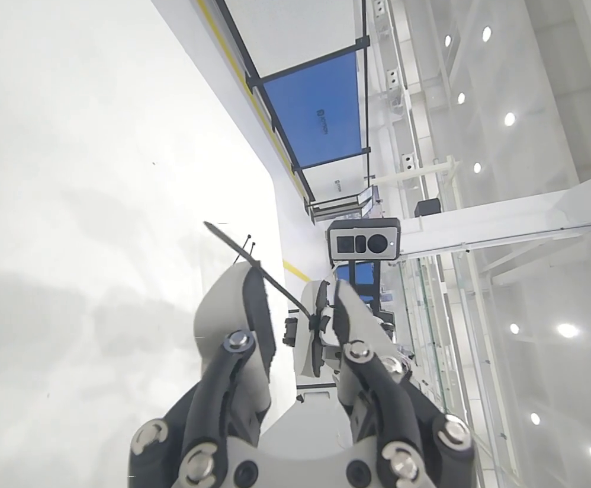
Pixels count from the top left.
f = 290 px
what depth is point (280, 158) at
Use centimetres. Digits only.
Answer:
301.0
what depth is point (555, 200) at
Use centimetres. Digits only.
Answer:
291.1
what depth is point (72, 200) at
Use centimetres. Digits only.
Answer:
21.5
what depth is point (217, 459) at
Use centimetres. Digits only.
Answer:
5.7
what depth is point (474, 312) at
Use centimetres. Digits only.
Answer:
434.0
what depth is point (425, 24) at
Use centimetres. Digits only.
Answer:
482.5
